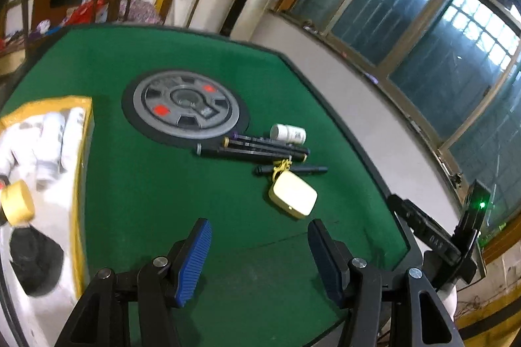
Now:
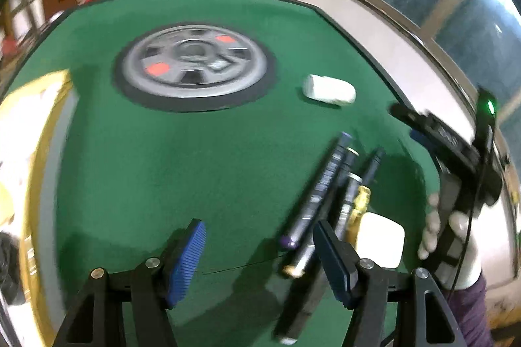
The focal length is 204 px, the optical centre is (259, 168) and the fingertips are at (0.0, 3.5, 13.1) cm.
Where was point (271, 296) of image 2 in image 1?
[254, 285]
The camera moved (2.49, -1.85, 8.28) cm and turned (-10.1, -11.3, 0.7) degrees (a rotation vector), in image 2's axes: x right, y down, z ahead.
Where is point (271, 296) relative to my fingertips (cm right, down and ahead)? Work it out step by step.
Match in image 1: (254, 285)
Lens distortion: too large to triangulate
Depth by eye ≈ 13.3 cm
Right of the camera ≈ 1.0 cm
Down from the camera ≈ 9.8 cm
From the fingertips = (right, down, depth) − fingertips = (1.0, 9.8, 13.3) − (0.0, 3.5, 13.1) = (1.0, 6.3, 0.2) cm
Between the fingers? no
